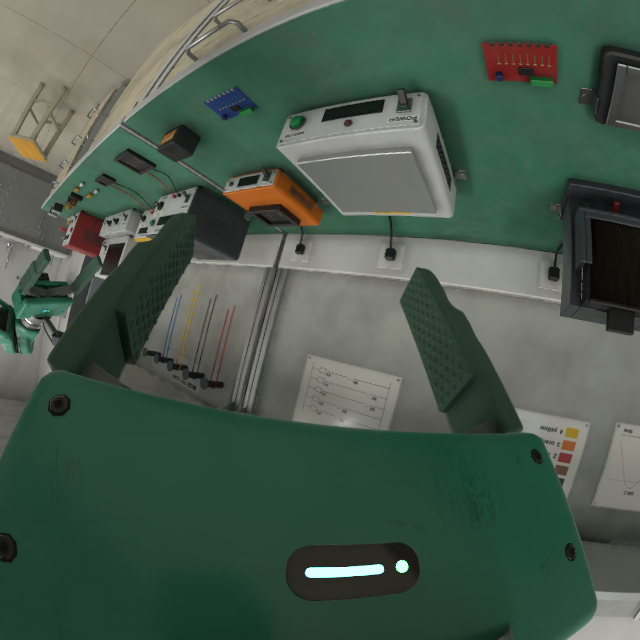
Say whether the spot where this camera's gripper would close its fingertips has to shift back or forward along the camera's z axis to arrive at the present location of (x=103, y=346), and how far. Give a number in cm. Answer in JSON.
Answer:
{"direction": "back", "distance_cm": 7.6}

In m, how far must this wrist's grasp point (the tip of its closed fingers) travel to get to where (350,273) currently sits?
0.802

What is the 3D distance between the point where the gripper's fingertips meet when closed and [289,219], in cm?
65.6

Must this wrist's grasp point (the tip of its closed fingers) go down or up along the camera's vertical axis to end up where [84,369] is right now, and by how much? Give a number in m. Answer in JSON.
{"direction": "down", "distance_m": 0.039}

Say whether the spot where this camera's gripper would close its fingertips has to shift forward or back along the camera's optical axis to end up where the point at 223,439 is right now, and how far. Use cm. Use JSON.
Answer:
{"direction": "back", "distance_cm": 10.0}

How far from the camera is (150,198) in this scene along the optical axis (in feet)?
3.223

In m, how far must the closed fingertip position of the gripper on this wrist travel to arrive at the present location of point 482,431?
0.103

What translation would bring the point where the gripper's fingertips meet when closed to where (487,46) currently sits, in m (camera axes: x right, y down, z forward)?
(0.196, -0.282, 0.082)

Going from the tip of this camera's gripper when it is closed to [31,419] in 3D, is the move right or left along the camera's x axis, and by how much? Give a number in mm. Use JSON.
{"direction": "left", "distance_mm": 38}

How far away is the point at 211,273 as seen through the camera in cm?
129.5

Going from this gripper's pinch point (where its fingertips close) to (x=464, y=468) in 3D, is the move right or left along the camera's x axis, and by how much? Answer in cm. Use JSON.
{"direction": "right", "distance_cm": 3.3}

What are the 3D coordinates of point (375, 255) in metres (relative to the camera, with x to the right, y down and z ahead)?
(0.162, -0.188, 0.898)

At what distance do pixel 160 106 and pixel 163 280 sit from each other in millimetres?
601

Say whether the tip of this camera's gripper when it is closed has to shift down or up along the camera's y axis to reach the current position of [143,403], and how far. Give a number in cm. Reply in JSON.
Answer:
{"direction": "down", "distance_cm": 4.1}

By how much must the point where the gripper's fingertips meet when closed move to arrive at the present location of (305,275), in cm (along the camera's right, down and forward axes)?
(-4.2, -12.0, 89.5)

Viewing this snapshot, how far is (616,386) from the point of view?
51.4 cm

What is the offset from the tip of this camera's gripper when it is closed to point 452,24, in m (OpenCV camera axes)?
(0.153, -0.300, 0.074)

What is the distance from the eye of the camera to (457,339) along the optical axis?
0.352 feet

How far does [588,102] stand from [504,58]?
0.130 meters

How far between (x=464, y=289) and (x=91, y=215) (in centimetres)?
172.4
